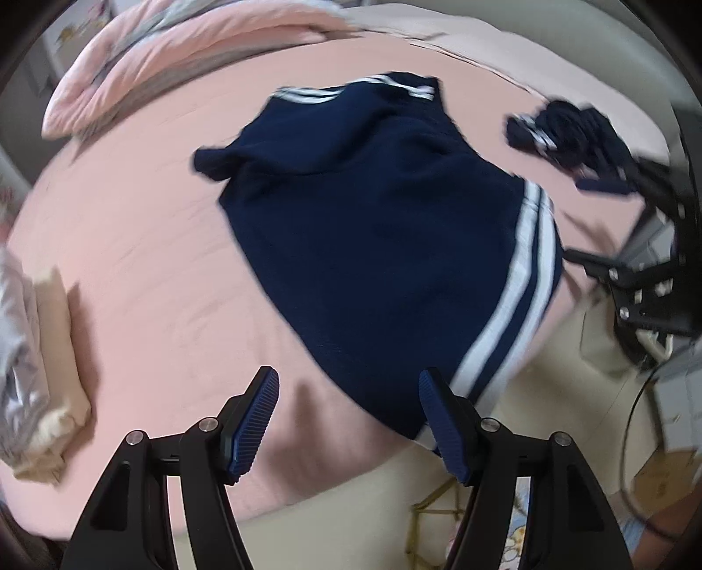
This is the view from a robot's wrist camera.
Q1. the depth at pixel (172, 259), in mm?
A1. 196 mm.

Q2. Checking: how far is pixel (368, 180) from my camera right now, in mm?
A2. 182 mm.

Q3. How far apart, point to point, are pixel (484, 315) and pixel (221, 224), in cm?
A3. 21.1 cm.

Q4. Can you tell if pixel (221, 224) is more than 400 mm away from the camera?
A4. No.

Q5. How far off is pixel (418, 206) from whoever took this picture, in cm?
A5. 16.6 cm.

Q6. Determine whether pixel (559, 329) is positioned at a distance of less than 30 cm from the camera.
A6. Yes.

